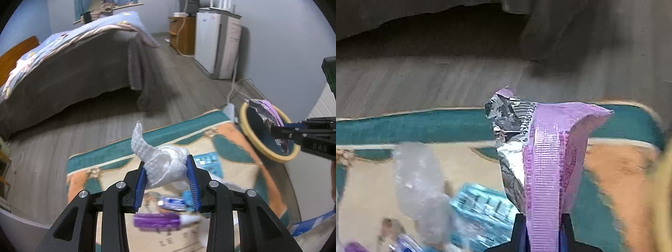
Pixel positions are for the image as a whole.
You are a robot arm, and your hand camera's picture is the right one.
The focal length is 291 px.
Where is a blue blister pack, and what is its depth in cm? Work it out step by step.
Position in the image: (483, 209)
Opposite edges: (471, 251), (489, 188)
Size in the image = √((489 - 471)² + (251 - 188)²) = 66 px
Physical size ≈ 6.8 cm
Distance from the camera = focal length · physical size / size in the image = 291 · 6.8 / 66 = 30.0 cm
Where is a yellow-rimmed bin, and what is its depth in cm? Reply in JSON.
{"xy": [665, 195], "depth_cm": 24.0}
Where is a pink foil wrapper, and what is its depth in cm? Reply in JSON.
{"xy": [547, 176], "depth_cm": 11.1}
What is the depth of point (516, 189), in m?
0.12
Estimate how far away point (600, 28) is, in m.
0.77
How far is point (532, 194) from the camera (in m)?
0.11
